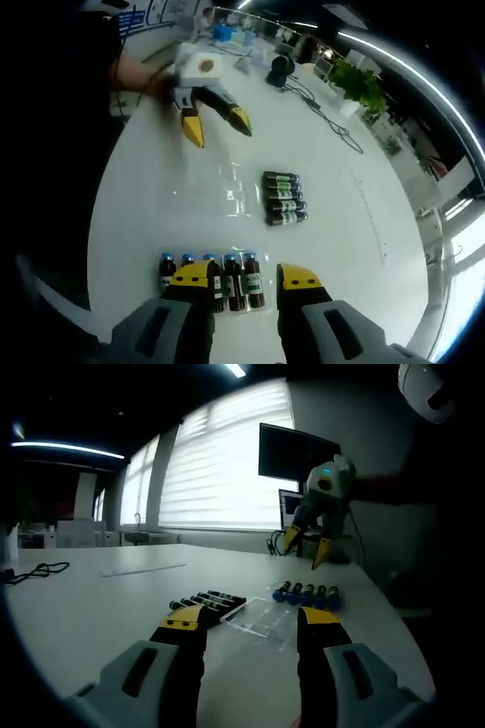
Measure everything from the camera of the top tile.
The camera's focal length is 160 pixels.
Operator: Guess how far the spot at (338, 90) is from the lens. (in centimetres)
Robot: 67
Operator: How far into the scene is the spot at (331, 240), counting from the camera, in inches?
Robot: 10
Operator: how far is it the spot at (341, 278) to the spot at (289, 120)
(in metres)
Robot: 0.41
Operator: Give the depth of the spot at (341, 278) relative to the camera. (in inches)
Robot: 8
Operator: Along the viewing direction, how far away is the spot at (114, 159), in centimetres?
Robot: 21
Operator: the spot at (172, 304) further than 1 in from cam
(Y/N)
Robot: Y
